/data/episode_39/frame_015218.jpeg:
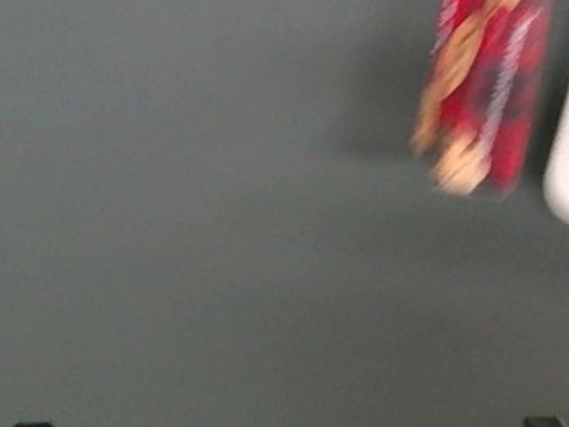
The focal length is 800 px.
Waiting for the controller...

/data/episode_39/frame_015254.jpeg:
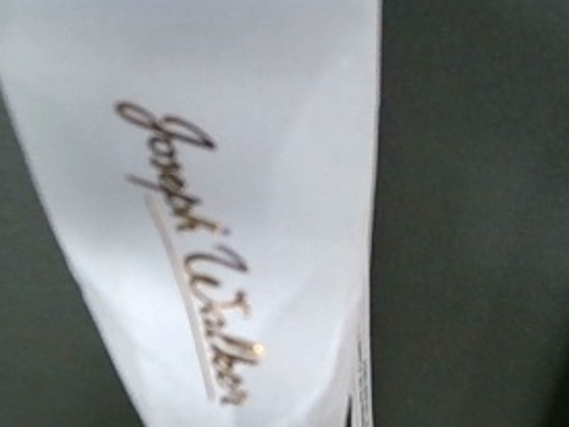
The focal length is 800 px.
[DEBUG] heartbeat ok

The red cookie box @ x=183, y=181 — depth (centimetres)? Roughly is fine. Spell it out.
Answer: eight centimetres
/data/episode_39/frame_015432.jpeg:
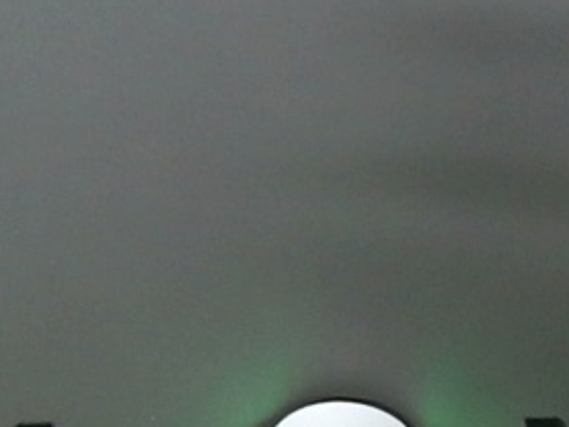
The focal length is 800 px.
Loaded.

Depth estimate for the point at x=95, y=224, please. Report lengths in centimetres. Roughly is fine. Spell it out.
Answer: sixty-six centimetres
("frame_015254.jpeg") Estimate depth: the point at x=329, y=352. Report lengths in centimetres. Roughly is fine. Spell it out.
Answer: nine centimetres
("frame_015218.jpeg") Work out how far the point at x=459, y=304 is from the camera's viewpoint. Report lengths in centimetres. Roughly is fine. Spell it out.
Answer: fifty-five centimetres
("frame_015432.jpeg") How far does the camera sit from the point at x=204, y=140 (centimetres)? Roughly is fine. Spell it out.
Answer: sixty-one centimetres
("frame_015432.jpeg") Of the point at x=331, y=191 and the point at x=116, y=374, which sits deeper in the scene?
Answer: the point at x=116, y=374
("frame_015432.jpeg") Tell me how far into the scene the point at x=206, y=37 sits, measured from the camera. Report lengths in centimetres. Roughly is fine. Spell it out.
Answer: fifty-seven centimetres
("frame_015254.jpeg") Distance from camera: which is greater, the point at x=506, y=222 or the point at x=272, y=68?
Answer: the point at x=506, y=222
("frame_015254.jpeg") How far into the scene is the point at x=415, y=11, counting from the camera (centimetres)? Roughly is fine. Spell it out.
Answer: sixteen centimetres
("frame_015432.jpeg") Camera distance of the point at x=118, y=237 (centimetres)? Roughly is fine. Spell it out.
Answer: sixty-six centimetres
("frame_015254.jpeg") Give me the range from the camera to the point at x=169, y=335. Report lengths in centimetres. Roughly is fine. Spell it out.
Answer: nine centimetres
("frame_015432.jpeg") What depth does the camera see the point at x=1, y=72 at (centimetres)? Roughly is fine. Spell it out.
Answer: sixty centimetres
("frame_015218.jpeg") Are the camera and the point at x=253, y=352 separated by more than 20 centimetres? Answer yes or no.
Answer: yes
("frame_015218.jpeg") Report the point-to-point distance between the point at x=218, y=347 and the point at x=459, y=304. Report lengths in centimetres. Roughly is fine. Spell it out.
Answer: seventeen centimetres
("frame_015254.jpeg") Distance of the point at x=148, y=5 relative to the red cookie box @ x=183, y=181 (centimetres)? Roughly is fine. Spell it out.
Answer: two centimetres
